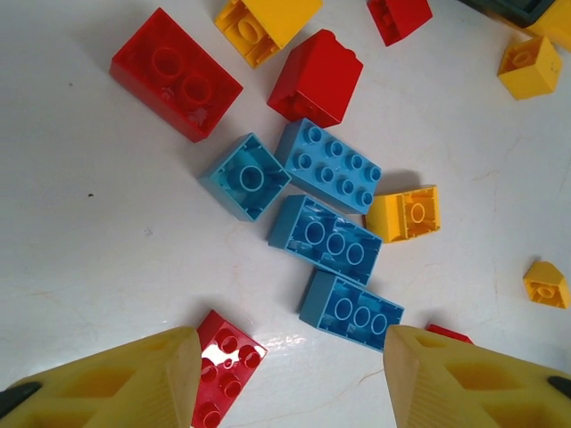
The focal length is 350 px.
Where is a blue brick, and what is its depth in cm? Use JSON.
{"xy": [350, 310], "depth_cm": 20.6}
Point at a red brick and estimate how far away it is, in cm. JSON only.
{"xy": [224, 366], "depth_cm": 17.1}
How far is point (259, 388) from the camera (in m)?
0.20
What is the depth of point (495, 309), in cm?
32.6
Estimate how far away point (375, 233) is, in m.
0.23
